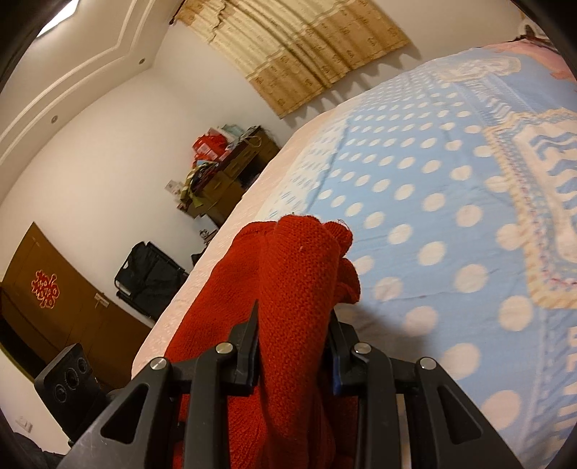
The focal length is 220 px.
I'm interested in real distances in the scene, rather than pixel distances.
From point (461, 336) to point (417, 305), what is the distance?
0.053 m

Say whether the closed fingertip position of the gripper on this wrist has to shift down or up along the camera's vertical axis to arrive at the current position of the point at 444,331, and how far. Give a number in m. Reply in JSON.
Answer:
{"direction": "down", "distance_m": 0.029}

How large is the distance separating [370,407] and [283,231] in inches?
3.00

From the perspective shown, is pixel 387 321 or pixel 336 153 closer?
pixel 387 321

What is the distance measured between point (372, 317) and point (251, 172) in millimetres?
2310

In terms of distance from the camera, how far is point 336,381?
6.5 centimetres

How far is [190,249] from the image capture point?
216.6 cm

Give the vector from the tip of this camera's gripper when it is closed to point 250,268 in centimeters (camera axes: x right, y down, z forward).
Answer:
(-3.5, -2.0, 5.6)

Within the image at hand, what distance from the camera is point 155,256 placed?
5.887 ft

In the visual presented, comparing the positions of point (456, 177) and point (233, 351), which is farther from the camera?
point (456, 177)

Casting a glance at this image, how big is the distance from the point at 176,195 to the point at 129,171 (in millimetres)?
632

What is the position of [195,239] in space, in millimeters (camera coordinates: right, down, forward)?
(-1006, -98, 2214)

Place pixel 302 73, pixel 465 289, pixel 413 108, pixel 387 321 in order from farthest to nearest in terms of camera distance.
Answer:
pixel 302 73 > pixel 413 108 > pixel 387 321 > pixel 465 289

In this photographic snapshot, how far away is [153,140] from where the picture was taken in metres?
1.932

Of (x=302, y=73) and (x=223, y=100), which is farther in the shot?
(x=223, y=100)

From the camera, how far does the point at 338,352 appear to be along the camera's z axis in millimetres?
75

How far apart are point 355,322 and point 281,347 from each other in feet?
0.511

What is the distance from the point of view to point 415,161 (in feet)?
0.949

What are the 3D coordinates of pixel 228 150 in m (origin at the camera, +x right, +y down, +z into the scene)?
(-0.673, -1.059, 2.157)

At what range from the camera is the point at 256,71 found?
5.433ft

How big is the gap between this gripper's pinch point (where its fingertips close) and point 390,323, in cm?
10.7

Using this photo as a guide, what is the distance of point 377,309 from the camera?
0.200m

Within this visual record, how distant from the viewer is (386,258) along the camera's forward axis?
0.230 metres

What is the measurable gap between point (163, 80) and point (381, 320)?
11.237ft

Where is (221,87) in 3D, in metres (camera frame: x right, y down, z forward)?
(-0.796, -1.854, 1.974)

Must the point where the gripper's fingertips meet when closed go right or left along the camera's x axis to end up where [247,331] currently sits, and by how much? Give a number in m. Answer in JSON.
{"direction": "left", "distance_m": 0.019}

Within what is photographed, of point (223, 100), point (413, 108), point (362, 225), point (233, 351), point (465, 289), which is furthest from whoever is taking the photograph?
point (223, 100)
